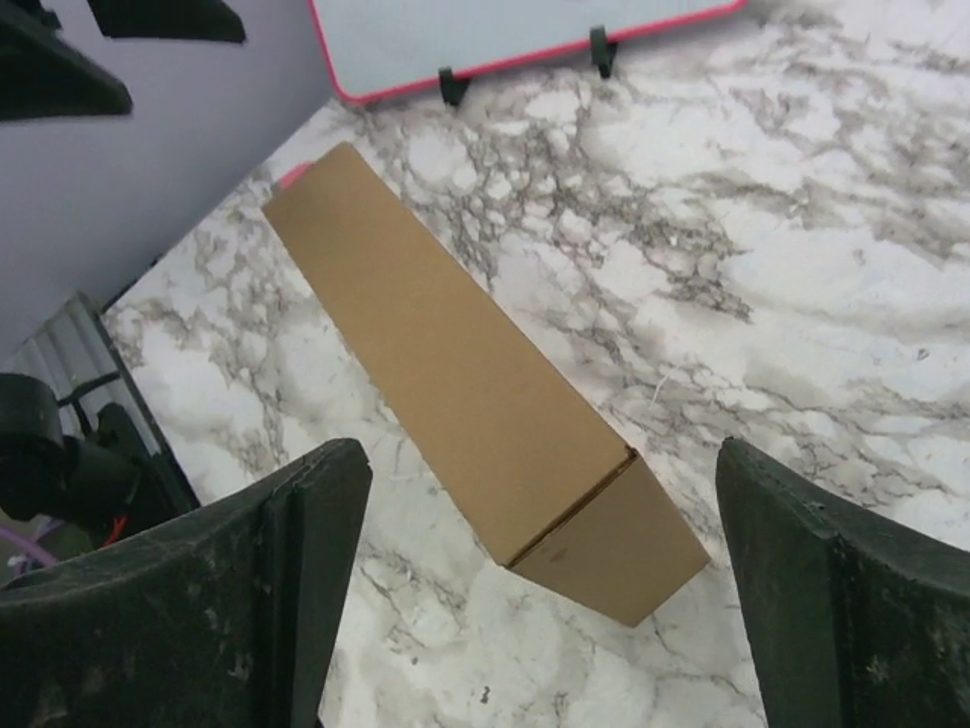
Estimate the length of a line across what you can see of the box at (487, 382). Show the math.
Actual size ≈ 5.9 cm
Edge pixels: (417, 443), (532, 344)
Size in the image = √((532 - 417)² + (443 - 344)²) = 152 px
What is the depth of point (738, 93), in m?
0.530
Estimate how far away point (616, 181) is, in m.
0.532
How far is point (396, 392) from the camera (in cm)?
27.0
